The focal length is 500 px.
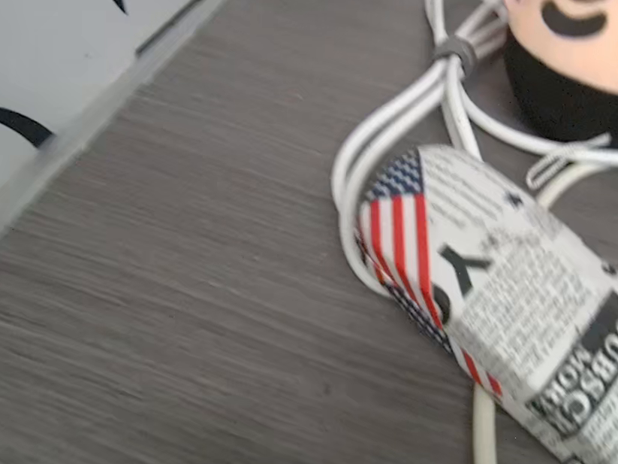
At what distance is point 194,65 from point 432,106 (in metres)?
0.138

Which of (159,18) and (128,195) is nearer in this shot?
(128,195)

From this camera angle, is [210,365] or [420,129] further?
[420,129]

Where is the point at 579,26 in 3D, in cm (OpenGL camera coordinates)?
(12.3, 8.7, -21.6)

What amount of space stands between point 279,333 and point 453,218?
7.6cm

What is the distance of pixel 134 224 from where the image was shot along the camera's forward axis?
22.7cm

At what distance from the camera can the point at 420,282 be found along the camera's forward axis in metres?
0.171

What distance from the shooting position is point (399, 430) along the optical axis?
16.9cm

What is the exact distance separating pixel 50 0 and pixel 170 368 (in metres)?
0.217

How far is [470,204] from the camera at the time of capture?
173 mm

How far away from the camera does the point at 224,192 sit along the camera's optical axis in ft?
0.786

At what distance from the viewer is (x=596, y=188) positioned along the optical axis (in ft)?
0.799

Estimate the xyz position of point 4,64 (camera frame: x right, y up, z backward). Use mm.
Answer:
(-150, 78, -284)

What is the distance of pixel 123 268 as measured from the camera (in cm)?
21.2

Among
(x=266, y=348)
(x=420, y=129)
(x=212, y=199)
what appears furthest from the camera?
(x=420, y=129)

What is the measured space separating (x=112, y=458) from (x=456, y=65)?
239mm

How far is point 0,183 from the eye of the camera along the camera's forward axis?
29.3 cm

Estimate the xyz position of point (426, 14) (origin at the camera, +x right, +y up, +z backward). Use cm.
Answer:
(8.4, 14.1, -34.9)

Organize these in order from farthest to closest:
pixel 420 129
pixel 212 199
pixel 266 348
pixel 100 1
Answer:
pixel 100 1 → pixel 420 129 → pixel 212 199 → pixel 266 348

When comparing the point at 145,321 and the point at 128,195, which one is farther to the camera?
the point at 128,195

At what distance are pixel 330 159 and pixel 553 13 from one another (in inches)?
4.81

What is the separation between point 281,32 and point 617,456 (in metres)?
0.284

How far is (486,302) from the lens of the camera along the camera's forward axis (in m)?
0.159
